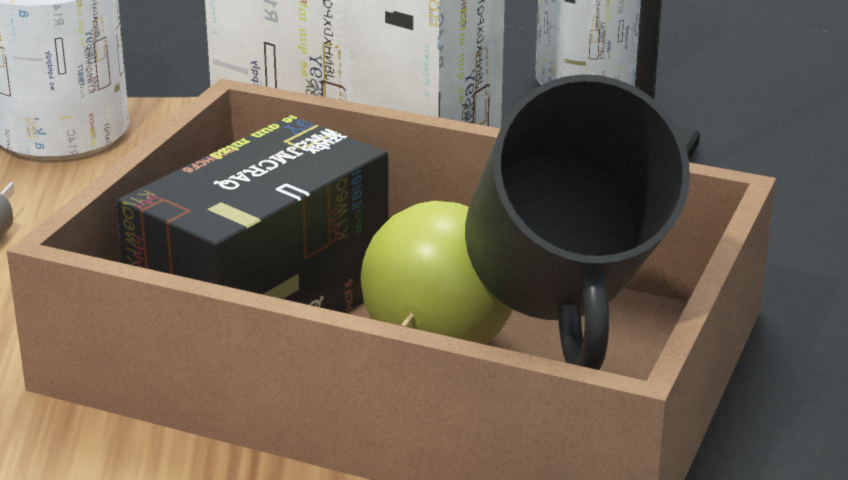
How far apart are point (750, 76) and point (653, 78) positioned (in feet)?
0.690

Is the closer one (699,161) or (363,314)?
(363,314)

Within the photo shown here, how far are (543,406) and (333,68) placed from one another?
0.361 m

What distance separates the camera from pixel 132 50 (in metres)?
1.137

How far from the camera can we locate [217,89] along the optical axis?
90.5cm

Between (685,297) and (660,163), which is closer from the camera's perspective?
(660,163)

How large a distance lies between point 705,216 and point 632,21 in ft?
0.814

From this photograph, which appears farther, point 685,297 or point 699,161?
point 699,161

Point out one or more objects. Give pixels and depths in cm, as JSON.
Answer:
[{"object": "mug", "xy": [577, 198], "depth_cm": 77.9}]

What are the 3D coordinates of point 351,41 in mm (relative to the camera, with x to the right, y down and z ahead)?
(-41, -113, 970)

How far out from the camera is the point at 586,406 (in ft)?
2.210

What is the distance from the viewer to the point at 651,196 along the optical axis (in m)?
0.743

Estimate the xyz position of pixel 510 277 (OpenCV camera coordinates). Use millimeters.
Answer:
(37, 16, 730)

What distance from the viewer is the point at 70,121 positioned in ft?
3.218

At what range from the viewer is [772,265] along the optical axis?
2.937ft

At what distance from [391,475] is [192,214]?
0.495 feet

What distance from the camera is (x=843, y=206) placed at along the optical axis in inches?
37.47

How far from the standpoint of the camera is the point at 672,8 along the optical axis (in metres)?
1.204
